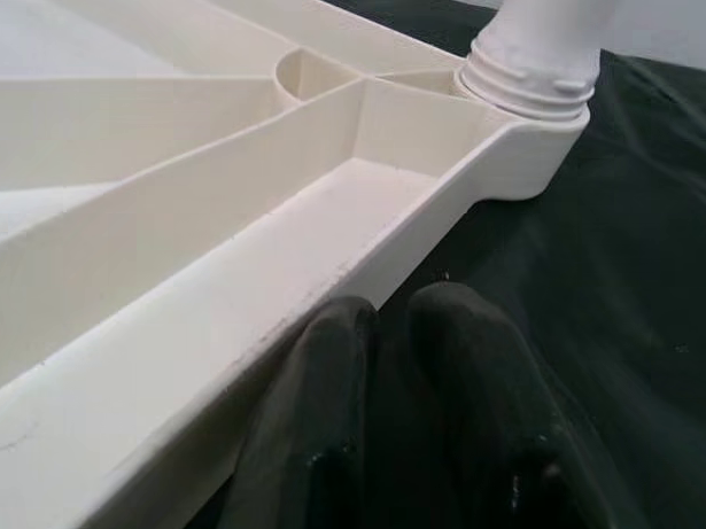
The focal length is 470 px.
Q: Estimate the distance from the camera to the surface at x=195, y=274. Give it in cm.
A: 13.9 centimeters
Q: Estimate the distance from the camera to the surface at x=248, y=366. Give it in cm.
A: 7.7 centimeters
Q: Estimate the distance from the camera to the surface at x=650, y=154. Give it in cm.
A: 26.2 centimeters
